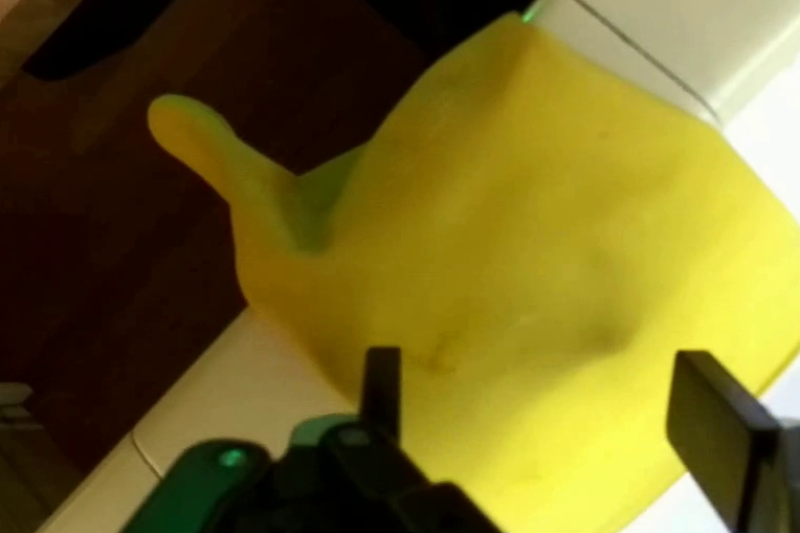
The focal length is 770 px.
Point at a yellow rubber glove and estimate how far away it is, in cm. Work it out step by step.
Pixel: (553, 244)
Opposite edges: (331, 382), (618, 78)
Size in pixels = √((618 - 331)² + (382 - 78)²) = 418 px
Actual size ≈ 9.5 cm
Distance = focal length × actual size / size in pixels = 770 × 9.5 / 418 = 17.5 cm
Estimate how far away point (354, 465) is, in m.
0.114
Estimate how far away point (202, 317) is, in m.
1.136
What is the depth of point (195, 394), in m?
0.194
